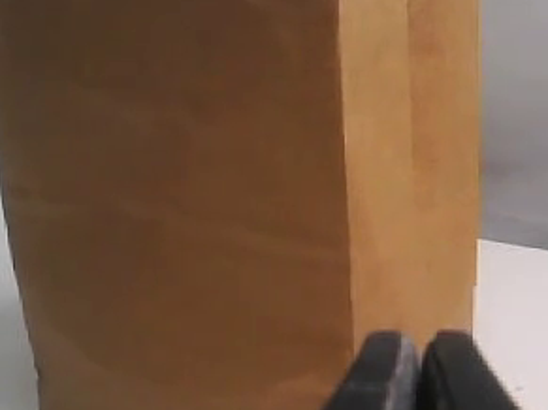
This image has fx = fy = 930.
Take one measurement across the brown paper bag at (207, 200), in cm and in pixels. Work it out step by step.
True span ~ 24.1 cm
Edge pixels: (6, 218), (477, 178)
Apparent span = sqrt((477 - 6)**2 + (218 - 178)**2) = 473 px
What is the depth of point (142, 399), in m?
0.484
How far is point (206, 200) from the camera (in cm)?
40.3
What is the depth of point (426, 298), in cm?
47.4
